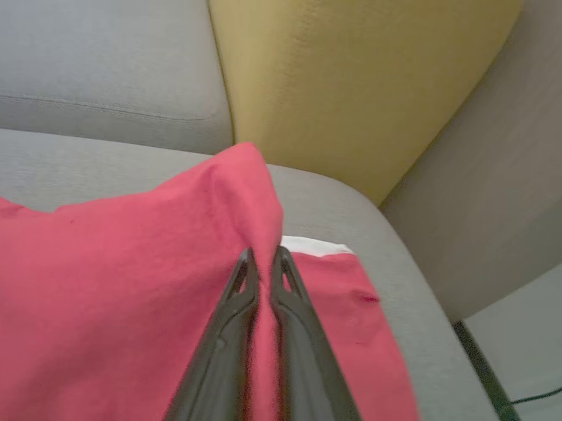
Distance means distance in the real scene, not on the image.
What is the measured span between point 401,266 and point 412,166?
12.10 inches

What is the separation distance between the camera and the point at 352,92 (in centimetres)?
38.2

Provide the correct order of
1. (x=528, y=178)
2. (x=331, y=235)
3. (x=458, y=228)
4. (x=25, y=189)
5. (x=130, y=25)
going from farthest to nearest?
(x=130, y=25) → (x=458, y=228) → (x=528, y=178) → (x=331, y=235) → (x=25, y=189)

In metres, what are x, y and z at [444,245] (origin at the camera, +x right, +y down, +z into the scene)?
(0.272, 0.060, 0.494)

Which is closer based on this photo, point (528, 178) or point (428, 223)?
point (528, 178)

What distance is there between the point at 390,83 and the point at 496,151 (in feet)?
0.608

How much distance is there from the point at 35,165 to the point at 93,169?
1.74 inches

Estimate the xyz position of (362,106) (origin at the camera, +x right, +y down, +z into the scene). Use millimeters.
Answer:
(107, -137, 399)

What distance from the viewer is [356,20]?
331mm

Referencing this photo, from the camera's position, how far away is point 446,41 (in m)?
0.360

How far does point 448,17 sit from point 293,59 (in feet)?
0.578

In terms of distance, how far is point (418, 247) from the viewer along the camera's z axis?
0.542 metres

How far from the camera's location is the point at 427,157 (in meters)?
0.522

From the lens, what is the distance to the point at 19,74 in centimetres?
35.7

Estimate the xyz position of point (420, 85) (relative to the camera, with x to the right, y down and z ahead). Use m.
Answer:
(0.179, -0.161, 0.394)

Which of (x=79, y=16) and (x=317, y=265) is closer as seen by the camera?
(x=317, y=265)

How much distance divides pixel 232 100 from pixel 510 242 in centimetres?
50.6

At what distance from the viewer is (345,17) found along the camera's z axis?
331 millimetres

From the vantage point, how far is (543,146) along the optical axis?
0.381 m

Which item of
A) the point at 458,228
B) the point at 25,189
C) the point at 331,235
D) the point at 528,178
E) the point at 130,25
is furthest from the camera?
the point at 130,25

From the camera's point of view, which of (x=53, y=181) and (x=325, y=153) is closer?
(x=53, y=181)

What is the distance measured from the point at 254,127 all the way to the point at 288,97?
3.17 inches

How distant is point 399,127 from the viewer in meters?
0.437
